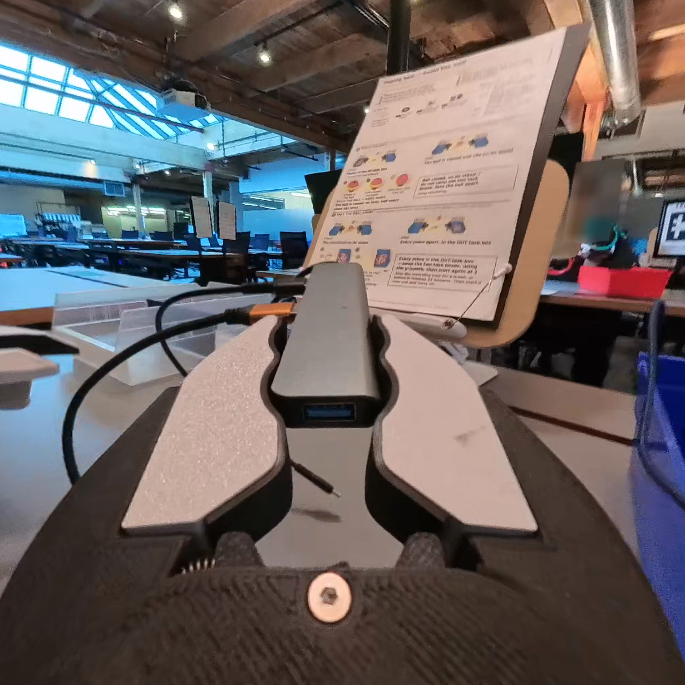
What distance separates the slim grey USB hub at x=330, y=331 from the camera in metres? Just the number.
0.117
Guess how far point x=359, y=396 is from the lens. (Unit: metres) Just the number.
0.091
Relative to the camera, is point x=527, y=119 farther off than point x=470, y=12?
no
Please verify whether the lens is less than 0.091 m from point x=670, y=575.
no
Give the depth of point x=234, y=268 relative to the camera. (Unit: metres) Just the number.
3.906
From where the camera stands, is point x=398, y=6 or point x=292, y=32 closer?
point x=398, y=6
